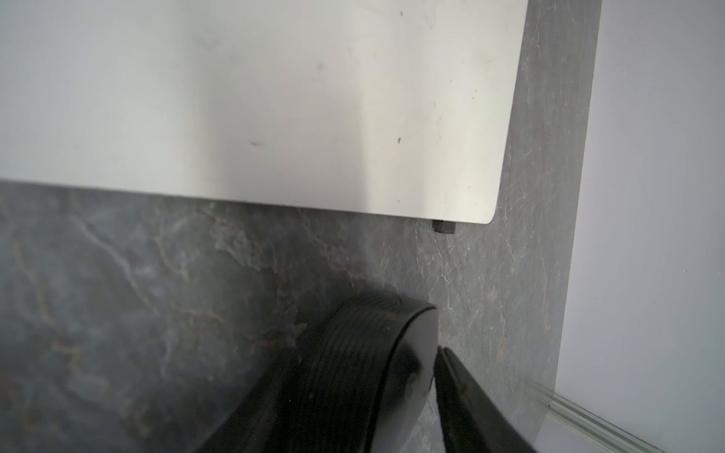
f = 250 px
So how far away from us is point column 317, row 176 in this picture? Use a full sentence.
The depth of point column 317, row 176 is 8.9 centimetres.
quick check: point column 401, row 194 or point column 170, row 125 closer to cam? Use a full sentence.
For point column 401, row 194 versus point column 170, row 125, closer to the camera is point column 170, row 125.
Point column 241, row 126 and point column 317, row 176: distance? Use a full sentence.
Going straight from point column 241, row 126 to point column 317, row 176 covers 2.8 centimetres.
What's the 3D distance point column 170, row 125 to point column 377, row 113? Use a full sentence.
Point column 377, row 113 lies at a distance from point column 170, row 125 of about 6.8 centimetres.
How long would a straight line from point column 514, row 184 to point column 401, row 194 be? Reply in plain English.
Straight-line distance, point column 514, row 184 to point column 401, row 194: 15.8 centimetres.
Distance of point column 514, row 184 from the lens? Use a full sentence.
Point column 514, row 184 appears at a camera distance of 22.5 centimetres.
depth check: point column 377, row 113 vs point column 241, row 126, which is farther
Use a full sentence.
Out of point column 377, row 113 and point column 241, row 126, the one further from the camera is point column 377, row 113.
